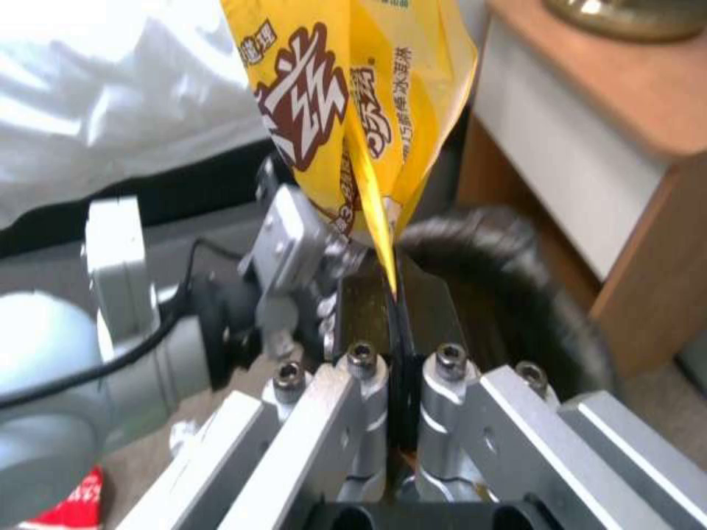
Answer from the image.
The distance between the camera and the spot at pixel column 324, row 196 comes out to 0.126 m.
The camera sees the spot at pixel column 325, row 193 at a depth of 0.126 m.
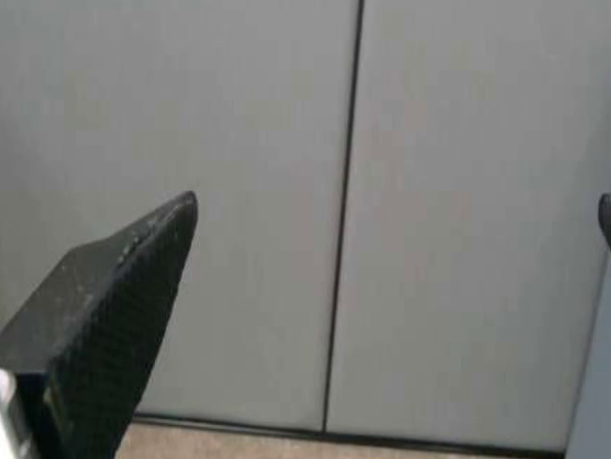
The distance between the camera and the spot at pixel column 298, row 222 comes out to 0.610 m.
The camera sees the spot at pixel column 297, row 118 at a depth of 0.573 m.
